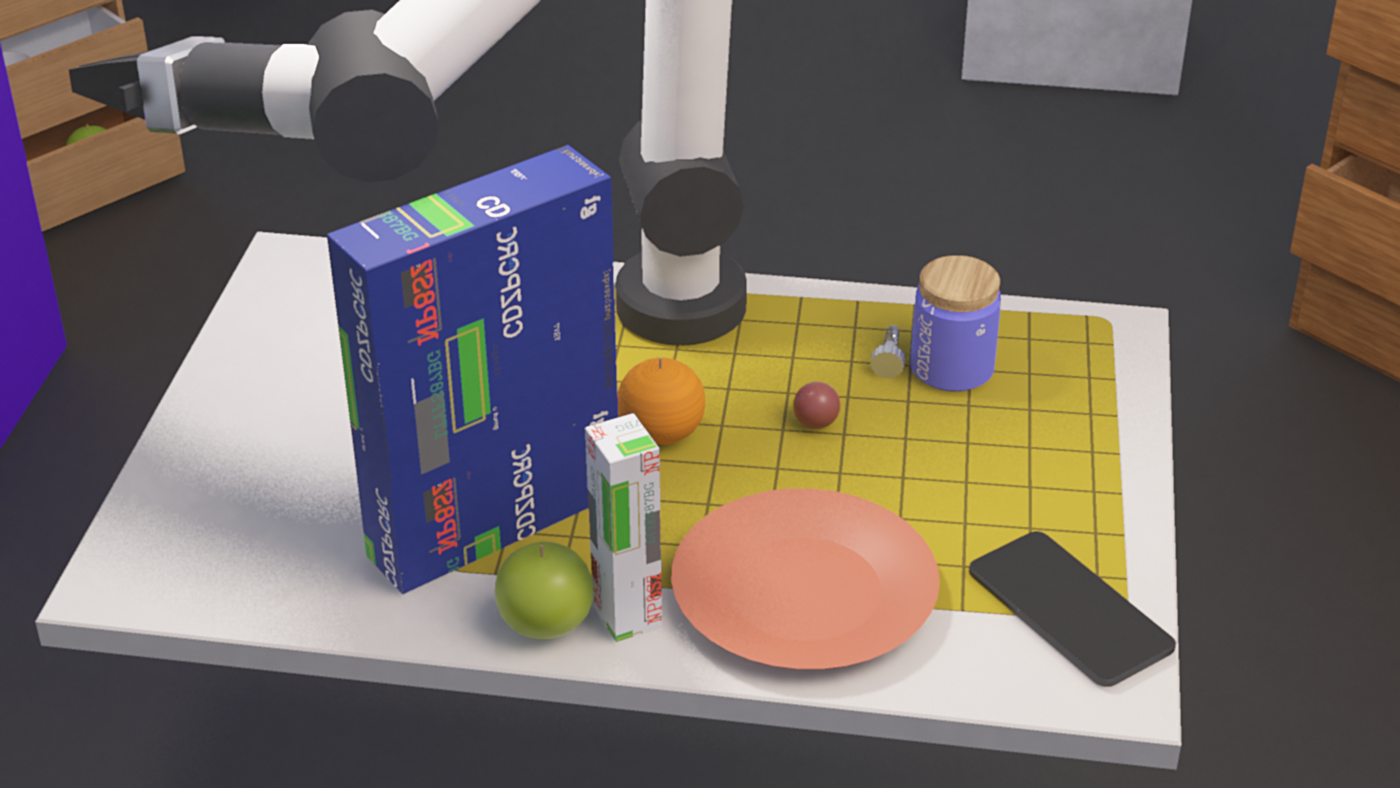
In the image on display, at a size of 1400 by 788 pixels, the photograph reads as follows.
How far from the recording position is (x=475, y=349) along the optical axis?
62.68 inches

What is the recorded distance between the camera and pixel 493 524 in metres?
1.697

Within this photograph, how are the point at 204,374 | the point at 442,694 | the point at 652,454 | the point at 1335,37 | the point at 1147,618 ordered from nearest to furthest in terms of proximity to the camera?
the point at 652,454 < the point at 1147,618 < the point at 204,374 < the point at 442,694 < the point at 1335,37

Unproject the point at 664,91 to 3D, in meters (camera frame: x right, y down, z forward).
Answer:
(-0.029, -0.249, 1.807)

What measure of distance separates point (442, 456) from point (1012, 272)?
70.26 inches

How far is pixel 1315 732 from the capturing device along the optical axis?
2523 millimetres

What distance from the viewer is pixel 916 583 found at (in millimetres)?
1665

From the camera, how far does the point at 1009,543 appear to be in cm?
170.9

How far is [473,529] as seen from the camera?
1686mm

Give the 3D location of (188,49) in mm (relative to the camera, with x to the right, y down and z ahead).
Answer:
(-386, -260, 1652)

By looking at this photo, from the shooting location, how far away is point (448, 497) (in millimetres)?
1652

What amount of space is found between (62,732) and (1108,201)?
178.2cm

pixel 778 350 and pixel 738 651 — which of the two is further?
pixel 778 350

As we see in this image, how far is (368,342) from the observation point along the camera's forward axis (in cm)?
153.8

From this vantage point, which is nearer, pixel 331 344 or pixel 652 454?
pixel 652 454

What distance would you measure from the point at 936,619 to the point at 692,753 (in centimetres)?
89.6

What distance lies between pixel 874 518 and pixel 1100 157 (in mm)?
1937
